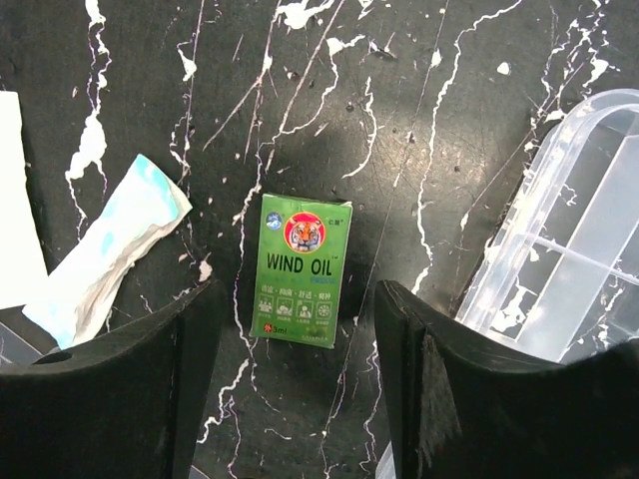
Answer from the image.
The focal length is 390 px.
### What advance is still needed to bring the fingertips level with the green packet at column 303, row 232?
The green packet at column 303, row 232: 12 millimeters.

